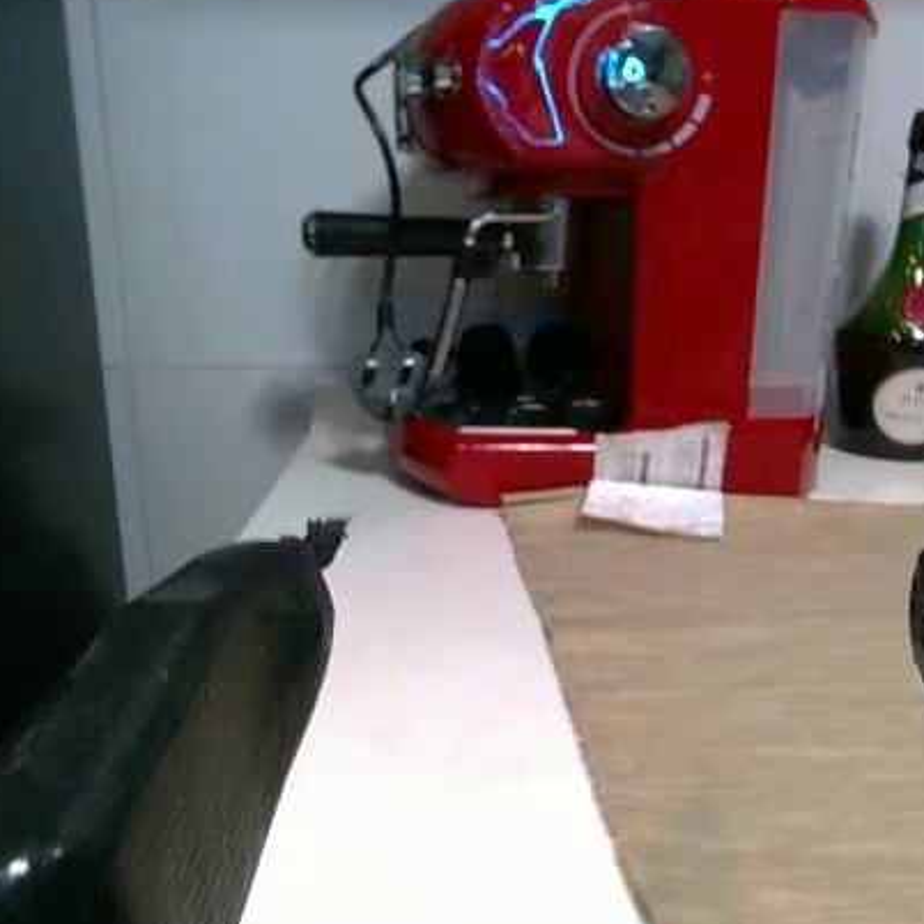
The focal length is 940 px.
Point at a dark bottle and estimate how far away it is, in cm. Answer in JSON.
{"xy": [906, 355], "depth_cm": 63.6}
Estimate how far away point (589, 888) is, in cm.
21.5
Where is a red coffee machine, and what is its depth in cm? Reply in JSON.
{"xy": [656, 136], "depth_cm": 47.4}
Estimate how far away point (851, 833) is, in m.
0.24
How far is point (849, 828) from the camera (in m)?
0.24
